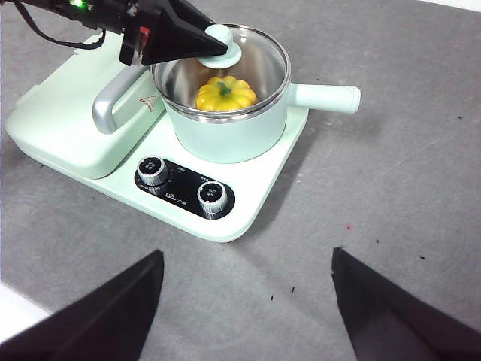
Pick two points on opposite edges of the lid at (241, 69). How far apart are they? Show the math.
Actual size ~ 14.9 cm
Opposite edges: (173, 107), (282, 47)
Apparent size = sqrt((282 - 173)**2 + (107 - 47)**2) = 124 px
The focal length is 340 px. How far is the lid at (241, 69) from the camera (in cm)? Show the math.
Depth = focal length * actual size / apparent size = 340 * 14.9 / 124 = 40.9 cm
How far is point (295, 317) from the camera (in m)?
0.379
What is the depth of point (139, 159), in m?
0.439
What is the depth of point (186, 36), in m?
0.336
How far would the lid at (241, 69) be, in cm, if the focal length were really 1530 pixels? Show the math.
Depth = focal length * actual size / apparent size = 1530 * 14.9 / 124 = 183.8 cm
